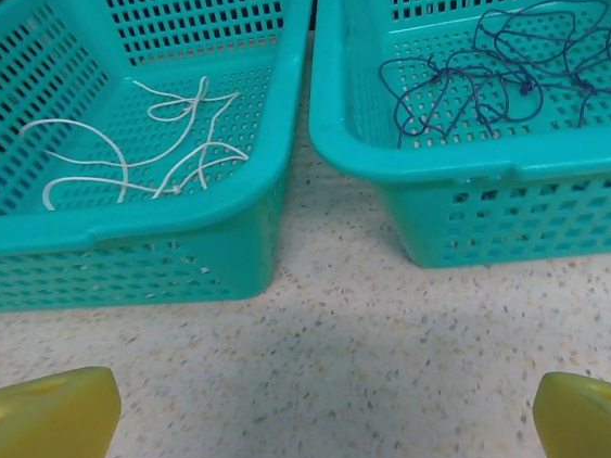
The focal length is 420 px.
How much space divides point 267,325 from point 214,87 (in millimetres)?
266

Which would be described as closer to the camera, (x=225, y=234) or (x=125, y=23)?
(x=225, y=234)

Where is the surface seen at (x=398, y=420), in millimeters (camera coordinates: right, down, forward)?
(40, 82, 177)

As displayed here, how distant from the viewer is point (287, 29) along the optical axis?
8.40 inches

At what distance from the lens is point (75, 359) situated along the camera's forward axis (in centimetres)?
23.3

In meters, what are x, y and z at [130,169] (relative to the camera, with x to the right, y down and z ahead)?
(-0.137, -0.046, 0.336)

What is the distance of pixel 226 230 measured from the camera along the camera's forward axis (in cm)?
16.2

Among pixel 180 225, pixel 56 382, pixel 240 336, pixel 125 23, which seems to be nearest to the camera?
pixel 56 382

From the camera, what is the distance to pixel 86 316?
9.90 inches

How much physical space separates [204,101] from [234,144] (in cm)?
8.1

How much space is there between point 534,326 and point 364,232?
103 mm

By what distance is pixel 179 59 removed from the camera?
1.423ft

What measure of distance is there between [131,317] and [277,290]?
0.283 ft

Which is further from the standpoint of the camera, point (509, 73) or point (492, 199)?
point (509, 73)

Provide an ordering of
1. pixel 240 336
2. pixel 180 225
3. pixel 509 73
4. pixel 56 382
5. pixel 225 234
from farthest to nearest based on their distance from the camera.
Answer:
pixel 509 73 → pixel 240 336 → pixel 225 234 → pixel 180 225 → pixel 56 382

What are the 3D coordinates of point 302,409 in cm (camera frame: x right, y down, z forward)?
(-0.1, 8.2, 18.9)

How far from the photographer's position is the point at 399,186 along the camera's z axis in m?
0.147

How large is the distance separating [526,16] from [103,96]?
0.403 meters

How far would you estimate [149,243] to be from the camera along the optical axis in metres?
0.169

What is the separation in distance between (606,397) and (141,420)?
194 mm

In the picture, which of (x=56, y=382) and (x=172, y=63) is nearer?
(x=56, y=382)

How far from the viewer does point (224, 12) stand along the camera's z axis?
16.21 inches

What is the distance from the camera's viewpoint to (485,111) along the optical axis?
0.298 meters
